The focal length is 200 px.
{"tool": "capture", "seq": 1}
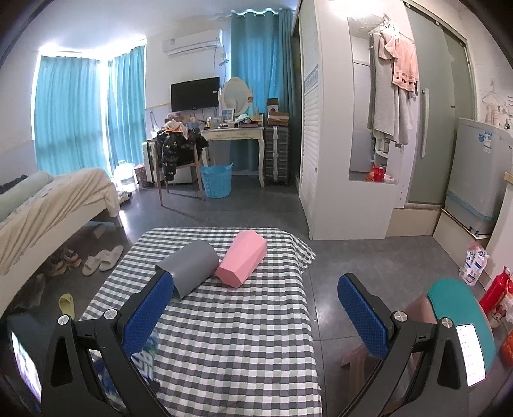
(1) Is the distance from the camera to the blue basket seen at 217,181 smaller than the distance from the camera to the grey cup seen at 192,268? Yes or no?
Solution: no
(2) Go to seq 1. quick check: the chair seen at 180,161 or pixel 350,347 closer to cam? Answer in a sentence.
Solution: Between the chair seen at 180,161 and pixel 350,347, the one closer to the camera is pixel 350,347.
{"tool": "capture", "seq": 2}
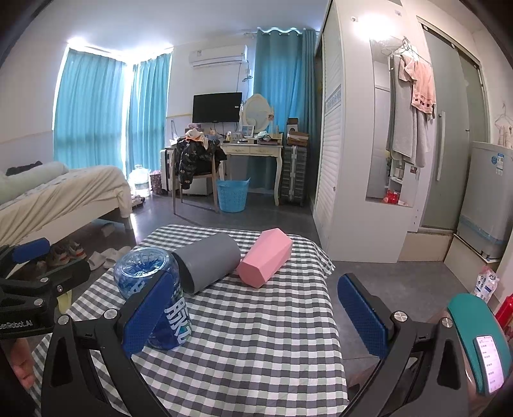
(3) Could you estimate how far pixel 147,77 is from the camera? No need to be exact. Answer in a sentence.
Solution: In this image, the depth of pixel 147,77 is roughly 252 centimeters.
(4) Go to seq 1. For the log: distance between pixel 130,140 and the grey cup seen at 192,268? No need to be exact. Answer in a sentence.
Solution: The Euclidean distance from pixel 130,140 to the grey cup seen at 192,268 measures 348 centimeters.
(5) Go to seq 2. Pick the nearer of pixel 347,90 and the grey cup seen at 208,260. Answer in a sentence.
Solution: Depth-wise, of pixel 347,90 and the grey cup seen at 208,260, the nearer is the grey cup seen at 208,260.
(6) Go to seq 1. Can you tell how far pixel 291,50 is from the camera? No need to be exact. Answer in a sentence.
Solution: The distance from the camera to pixel 291,50 is 186 centimeters.
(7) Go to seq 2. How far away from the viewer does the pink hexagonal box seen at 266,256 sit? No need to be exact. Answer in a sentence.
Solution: In camera coordinates, the pink hexagonal box seen at 266,256 has a depth of 30 centimeters.
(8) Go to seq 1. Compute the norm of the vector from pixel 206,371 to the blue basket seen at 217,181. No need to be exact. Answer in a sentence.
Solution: The distance from pixel 206,371 to the blue basket seen at 217,181 is 187 centimeters.
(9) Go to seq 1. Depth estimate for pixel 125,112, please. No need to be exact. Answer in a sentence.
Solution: The image puts pixel 125,112 at a depth of 251 centimeters.
